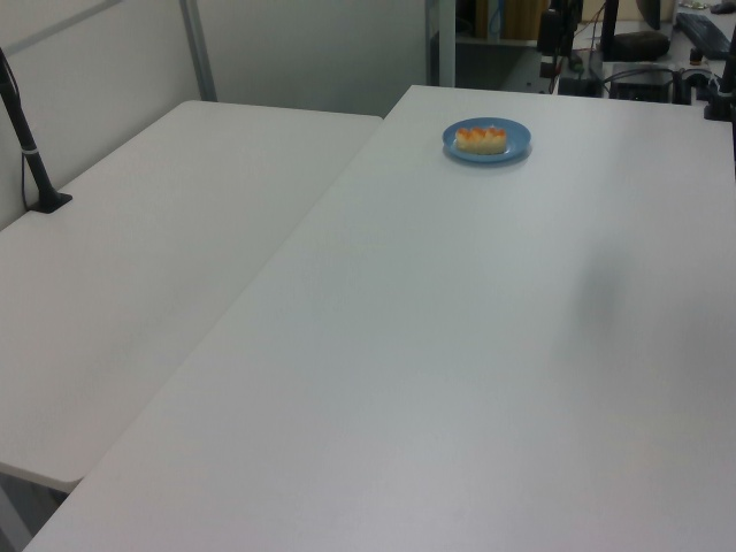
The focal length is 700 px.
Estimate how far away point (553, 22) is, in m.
0.98
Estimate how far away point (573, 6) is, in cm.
102.7
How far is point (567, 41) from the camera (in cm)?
109.6
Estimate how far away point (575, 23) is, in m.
1.06
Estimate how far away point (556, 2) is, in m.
0.99
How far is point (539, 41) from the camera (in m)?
1.00
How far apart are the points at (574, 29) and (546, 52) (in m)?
0.12
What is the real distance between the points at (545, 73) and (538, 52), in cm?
4.2
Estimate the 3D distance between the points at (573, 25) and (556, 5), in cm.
9.0
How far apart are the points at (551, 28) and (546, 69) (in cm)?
6.2
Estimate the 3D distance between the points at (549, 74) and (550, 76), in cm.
0.4
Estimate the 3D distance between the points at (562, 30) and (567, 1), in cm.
3.9
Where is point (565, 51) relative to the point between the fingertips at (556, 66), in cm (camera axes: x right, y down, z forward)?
2.1, -3.1, 2.4
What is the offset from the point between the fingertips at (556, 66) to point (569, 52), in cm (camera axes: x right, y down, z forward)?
2.7, -2.8, 2.1
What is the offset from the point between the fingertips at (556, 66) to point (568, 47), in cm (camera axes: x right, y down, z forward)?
2.5, -3.4, 1.8
